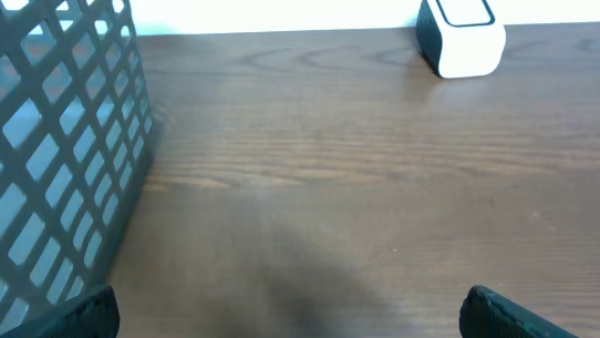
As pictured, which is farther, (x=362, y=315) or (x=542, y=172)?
(x=542, y=172)

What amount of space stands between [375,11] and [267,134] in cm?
32.4

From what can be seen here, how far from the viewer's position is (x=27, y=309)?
0.180 metres

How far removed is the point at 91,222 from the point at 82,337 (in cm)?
19.2

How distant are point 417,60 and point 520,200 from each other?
26.7 centimetres

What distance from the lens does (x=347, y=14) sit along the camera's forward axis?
59.5cm

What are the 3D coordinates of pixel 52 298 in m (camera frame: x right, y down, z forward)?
(-0.145, 0.076, 0.203)

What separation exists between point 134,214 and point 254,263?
0.417 ft

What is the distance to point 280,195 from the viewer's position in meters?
0.354

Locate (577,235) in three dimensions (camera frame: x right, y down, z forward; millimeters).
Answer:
(248, 60, 326)

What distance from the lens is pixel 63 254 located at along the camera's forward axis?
0.211 metres

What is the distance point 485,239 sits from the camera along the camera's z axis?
0.321 m

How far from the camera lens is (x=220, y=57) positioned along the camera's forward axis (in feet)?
1.772

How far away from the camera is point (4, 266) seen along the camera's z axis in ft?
0.531

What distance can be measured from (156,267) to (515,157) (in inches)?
14.94

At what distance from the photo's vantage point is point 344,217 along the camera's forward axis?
1.101 feet

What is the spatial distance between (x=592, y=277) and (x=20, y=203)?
15.91 inches

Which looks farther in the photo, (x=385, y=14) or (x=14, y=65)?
(x=385, y=14)

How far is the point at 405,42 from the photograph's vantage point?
0.576 m

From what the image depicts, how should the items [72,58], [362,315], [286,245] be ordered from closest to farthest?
[72,58], [362,315], [286,245]

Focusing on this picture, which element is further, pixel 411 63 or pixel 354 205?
pixel 411 63

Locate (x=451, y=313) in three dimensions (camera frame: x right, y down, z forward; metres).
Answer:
(0.115, 0.110, 0.274)

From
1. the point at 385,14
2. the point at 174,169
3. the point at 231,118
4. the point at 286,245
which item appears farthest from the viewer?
the point at 385,14
